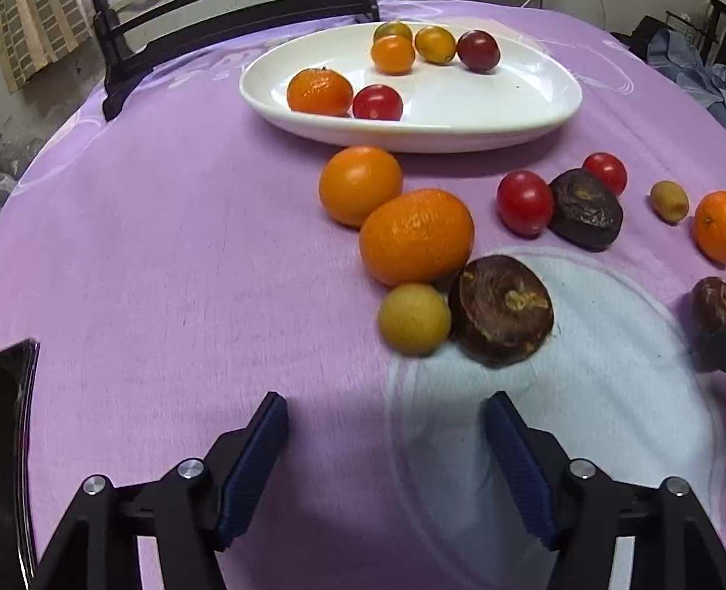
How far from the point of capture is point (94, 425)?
120mm

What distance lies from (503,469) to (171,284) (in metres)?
0.16

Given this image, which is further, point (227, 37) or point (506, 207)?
point (227, 37)

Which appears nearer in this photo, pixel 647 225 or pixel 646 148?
pixel 647 225

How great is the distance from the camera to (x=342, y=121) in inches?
6.23

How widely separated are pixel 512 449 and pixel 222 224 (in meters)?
0.17

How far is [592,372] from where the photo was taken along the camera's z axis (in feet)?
0.39

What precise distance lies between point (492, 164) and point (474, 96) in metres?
0.09

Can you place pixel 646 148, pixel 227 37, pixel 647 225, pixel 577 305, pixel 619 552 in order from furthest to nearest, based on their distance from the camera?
pixel 227 37, pixel 646 148, pixel 647 225, pixel 577 305, pixel 619 552

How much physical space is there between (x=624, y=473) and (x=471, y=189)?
0.15 metres

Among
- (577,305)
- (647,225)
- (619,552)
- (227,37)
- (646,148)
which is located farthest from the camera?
(227,37)

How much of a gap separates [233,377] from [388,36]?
28.3cm

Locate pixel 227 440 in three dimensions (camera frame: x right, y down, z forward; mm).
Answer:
(-38, 39, 87)

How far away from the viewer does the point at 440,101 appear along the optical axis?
22.9 centimetres

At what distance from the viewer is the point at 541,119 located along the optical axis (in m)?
0.16

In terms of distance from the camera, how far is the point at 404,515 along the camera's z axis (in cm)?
9.9

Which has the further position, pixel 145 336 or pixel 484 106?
pixel 484 106

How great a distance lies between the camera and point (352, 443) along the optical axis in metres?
0.12

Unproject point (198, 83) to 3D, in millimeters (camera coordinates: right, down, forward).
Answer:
(-178, -226, 302)

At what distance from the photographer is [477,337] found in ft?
0.38

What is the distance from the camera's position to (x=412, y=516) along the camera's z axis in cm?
9.9

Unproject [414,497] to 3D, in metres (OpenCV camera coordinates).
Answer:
(0.016, 0.066, 0.102)

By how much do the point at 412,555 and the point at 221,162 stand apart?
236mm
